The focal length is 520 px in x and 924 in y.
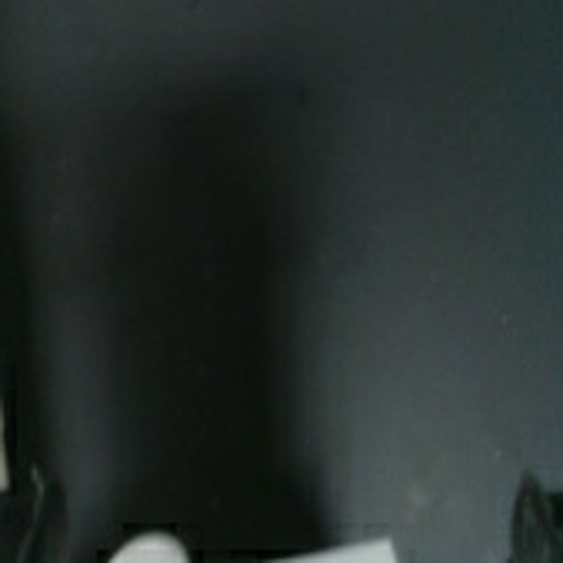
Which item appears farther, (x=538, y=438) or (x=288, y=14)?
(x=538, y=438)

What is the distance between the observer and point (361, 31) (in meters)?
0.16

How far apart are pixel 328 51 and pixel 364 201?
0.098 feet

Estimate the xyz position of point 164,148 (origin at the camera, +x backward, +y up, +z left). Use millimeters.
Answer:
(-163, 24, 37)

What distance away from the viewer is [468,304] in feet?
0.60

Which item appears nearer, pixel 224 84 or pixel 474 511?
pixel 224 84

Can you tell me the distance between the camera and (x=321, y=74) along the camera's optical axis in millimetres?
164

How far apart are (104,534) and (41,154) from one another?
76 millimetres

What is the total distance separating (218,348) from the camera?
175mm

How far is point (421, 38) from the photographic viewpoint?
0.543ft

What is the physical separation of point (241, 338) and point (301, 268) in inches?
0.94

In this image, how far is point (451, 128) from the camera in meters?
0.17

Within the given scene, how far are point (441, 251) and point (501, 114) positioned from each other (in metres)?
0.03

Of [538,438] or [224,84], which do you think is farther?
[538,438]

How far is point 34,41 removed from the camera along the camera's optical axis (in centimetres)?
15.4

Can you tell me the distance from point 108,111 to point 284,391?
0.08 meters

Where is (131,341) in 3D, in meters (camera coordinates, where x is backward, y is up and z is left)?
(-0.172, -0.011, 0.049)

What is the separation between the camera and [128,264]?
16.8cm

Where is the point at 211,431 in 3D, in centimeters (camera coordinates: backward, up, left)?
(-18.0, -2.9, 2.4)

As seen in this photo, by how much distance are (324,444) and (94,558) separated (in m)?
0.08

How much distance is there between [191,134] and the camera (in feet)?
0.54
